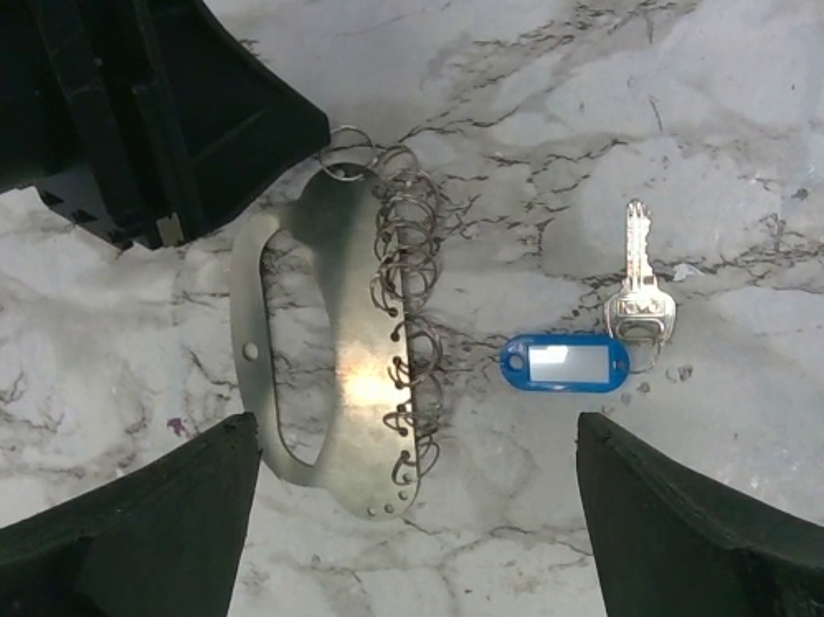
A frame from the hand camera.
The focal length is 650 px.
### Is the blue tag less than 42 millimetres in width? True or false?
true

### Relative to the blue tag at (539, 362), how far left/right, up/down and forward/back is the small silver key at (641, 312), using the camera's directions? I need it in millimeters.
right 36 millimetres, up 18 millimetres and back 12 millimetres

